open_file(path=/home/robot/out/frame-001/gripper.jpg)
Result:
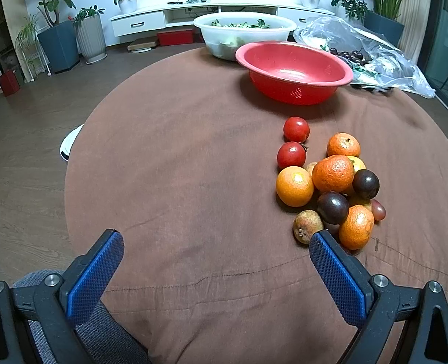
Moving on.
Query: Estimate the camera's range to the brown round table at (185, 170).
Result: Looks like 25.0cm.
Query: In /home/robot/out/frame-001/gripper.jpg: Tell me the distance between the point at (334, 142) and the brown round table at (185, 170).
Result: Around 17.4cm.
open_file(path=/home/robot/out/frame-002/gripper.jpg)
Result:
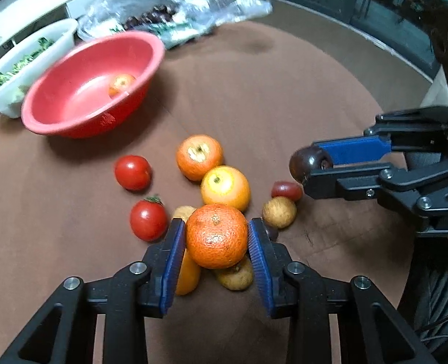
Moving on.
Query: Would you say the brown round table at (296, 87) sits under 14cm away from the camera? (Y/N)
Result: N
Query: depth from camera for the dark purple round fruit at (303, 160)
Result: Its depth is about 13.1cm.
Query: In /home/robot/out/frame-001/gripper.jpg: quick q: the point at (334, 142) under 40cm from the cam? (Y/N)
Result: Y
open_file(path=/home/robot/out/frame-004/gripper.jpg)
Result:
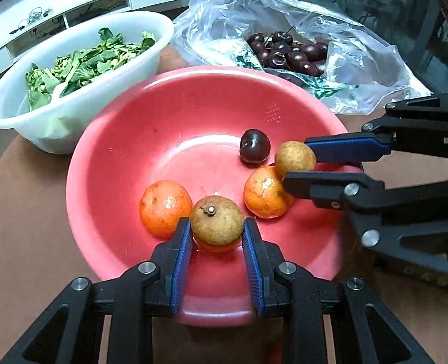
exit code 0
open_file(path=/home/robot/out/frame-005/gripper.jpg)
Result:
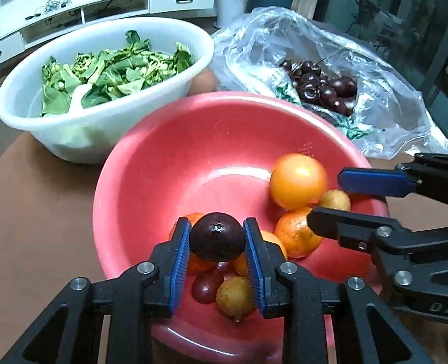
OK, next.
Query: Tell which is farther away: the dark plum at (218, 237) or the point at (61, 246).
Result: The point at (61, 246) is more distant.
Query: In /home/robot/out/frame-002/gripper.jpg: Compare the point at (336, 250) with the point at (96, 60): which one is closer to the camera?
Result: Looks like the point at (336, 250).
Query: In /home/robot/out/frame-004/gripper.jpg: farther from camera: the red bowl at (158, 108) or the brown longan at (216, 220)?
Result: My answer is the red bowl.
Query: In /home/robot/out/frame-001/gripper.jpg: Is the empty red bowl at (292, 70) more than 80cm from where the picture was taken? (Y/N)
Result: N
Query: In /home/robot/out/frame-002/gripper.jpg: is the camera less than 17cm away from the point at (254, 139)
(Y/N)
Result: N
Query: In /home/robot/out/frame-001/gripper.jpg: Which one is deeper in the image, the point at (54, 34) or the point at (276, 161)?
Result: The point at (54, 34) is further.
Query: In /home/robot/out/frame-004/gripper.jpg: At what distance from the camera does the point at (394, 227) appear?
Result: That's 8.0cm.
